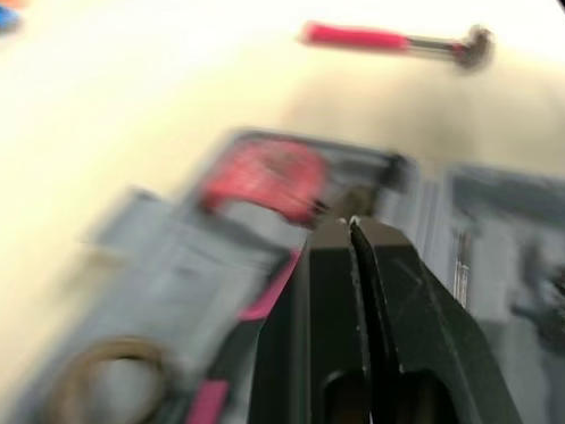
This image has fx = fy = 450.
From where the picture was taken, pixel (468,172) is about 23.8cm away.
The distance of pixel (272,346) from pixel (335,23) is about 47.6cm.
The distance from pixel (234,265) to pixel (410,46) is 31.2cm.
